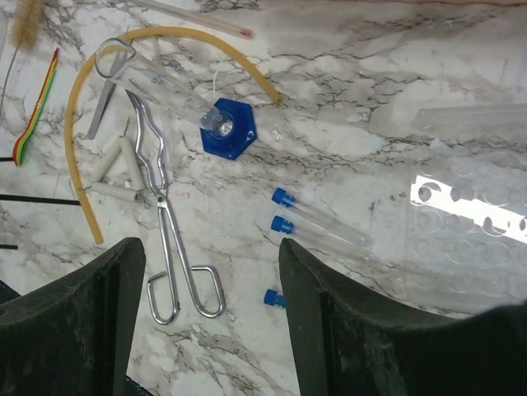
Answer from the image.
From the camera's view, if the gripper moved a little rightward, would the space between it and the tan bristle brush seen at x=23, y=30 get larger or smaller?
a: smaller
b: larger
b
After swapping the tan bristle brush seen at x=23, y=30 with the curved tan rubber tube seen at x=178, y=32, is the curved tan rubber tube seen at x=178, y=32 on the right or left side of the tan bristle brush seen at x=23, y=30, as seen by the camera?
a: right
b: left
b
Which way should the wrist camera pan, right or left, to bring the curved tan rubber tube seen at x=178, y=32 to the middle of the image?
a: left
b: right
a
